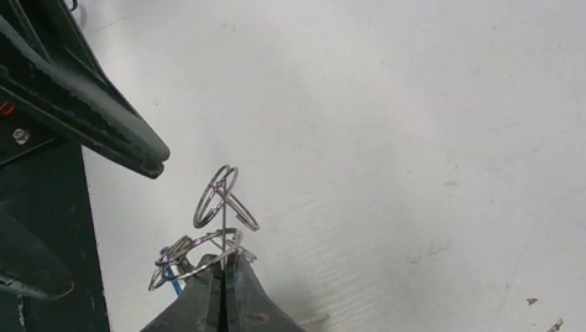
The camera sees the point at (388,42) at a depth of 38.9 cm.
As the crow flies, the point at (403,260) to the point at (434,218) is 3.1 cm.
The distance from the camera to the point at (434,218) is 31.5 cm.
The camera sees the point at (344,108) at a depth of 36.9 cm.
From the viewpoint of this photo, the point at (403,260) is 30.6 cm away.
